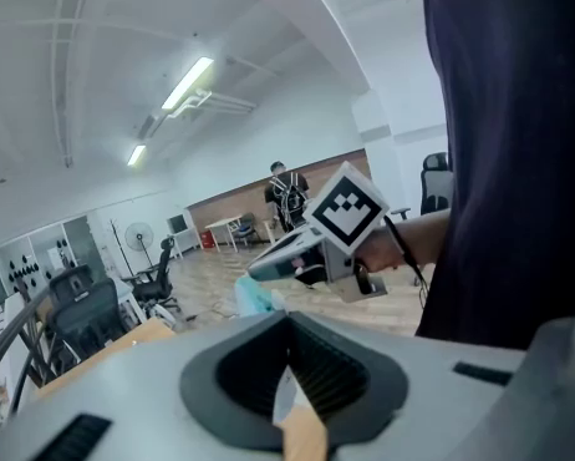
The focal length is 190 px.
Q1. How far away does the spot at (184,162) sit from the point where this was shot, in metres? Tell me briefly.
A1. The z-distance from the camera to the spot at (184,162) is 4.425 metres.

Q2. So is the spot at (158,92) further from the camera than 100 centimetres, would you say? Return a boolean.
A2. True

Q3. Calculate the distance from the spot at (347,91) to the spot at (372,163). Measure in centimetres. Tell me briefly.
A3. The estimated distance from the spot at (372,163) to the spot at (347,91) is 120.0 centimetres.

